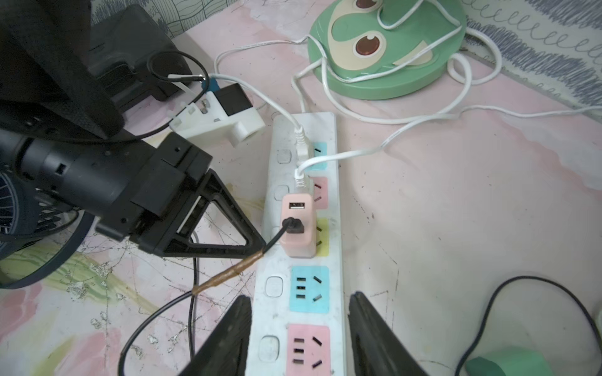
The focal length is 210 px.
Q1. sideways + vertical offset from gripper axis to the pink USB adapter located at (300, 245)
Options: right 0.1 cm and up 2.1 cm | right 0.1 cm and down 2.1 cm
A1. right 0.1 cm and down 2.1 cm

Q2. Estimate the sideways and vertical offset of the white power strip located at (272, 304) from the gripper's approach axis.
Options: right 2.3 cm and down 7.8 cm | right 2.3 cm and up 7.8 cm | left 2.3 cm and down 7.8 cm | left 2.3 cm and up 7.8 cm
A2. left 2.3 cm and down 7.8 cm

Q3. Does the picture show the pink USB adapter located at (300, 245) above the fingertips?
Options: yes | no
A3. yes

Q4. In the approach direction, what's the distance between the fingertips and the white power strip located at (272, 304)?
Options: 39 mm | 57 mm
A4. 57 mm

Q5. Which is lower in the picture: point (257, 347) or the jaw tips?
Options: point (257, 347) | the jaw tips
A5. point (257, 347)

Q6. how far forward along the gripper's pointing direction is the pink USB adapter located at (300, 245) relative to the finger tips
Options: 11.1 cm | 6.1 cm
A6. 6.1 cm

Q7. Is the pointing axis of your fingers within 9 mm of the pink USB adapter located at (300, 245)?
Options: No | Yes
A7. No

